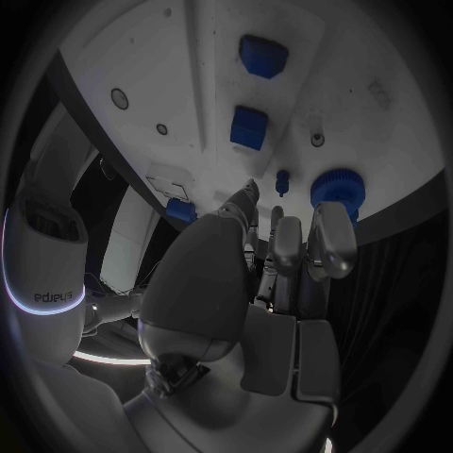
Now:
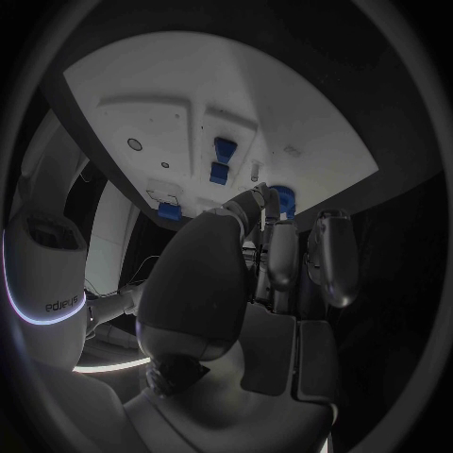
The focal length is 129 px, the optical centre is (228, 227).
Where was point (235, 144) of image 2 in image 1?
[284, 51]
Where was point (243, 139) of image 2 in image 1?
[303, 37]
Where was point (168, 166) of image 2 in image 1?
[166, 131]
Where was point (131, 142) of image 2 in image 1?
[115, 96]
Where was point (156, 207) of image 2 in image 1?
[165, 204]
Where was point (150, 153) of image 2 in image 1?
[141, 111]
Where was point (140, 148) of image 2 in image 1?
[126, 105]
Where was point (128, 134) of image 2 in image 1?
[111, 83]
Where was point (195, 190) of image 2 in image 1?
[211, 177]
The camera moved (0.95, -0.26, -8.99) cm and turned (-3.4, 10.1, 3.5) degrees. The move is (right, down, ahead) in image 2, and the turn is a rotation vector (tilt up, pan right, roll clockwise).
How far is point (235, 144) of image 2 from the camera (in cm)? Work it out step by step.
In image 1: (284, 51)
Lens distortion: too large to triangulate
Depth by eye ≈ 12.7 cm
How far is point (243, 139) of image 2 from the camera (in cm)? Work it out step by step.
In image 1: (303, 37)
Lens distortion: too large to triangulate
Depth by eye ≈ 12.0 cm
